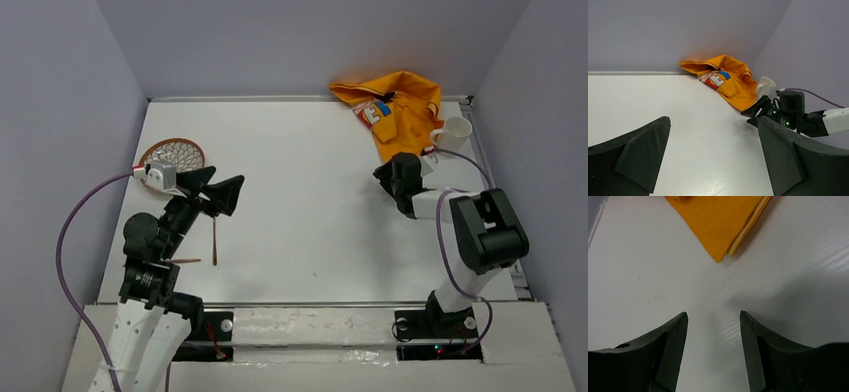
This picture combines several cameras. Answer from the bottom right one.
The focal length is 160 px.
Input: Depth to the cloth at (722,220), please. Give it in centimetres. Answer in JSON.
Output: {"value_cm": 17.0}
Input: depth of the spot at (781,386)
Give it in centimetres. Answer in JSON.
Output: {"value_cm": 6.2}
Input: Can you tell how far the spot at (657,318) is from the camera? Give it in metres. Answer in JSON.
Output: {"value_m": 0.251}
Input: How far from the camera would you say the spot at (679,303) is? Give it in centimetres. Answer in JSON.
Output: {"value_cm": 22.1}
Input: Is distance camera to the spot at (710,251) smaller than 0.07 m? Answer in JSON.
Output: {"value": false}
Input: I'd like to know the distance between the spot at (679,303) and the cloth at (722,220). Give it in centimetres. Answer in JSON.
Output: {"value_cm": 11.9}
